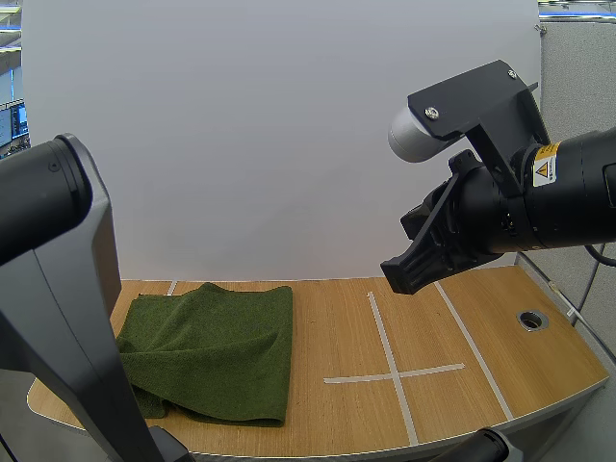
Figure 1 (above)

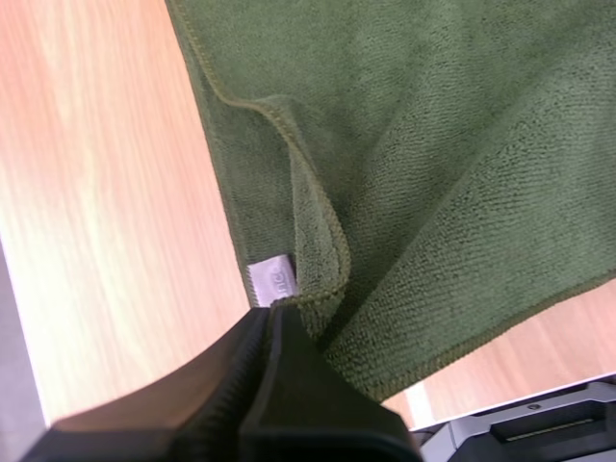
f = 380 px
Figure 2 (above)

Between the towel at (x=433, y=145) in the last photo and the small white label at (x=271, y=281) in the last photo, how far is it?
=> ~12.7cm
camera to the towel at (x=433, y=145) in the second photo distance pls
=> Close to 22.6cm.
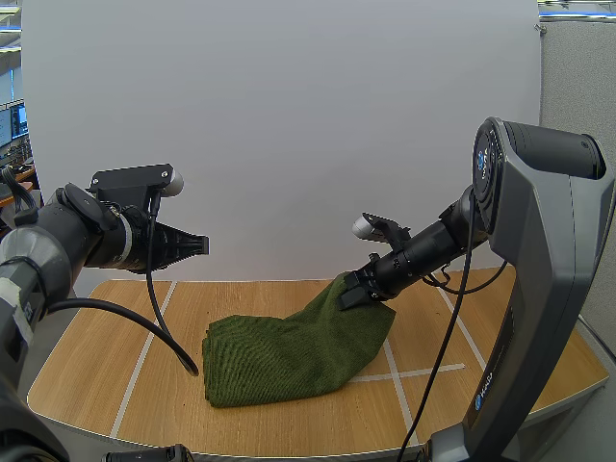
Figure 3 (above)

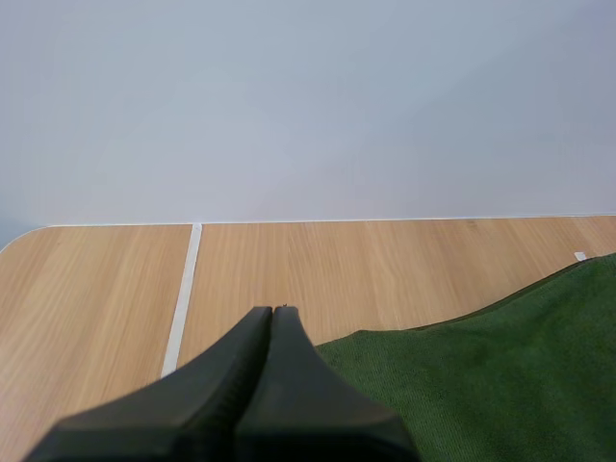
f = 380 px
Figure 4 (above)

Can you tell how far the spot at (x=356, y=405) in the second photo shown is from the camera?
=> Roughly 6.6cm.
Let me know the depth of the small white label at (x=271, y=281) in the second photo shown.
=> It's about 22.4cm away.
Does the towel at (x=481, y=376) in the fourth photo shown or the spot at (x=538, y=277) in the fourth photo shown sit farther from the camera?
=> I'd go with the spot at (x=538, y=277) in the fourth photo shown.
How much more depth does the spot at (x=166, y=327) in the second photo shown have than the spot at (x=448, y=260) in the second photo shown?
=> The spot at (x=166, y=327) in the second photo shown is 5.9cm farther back.
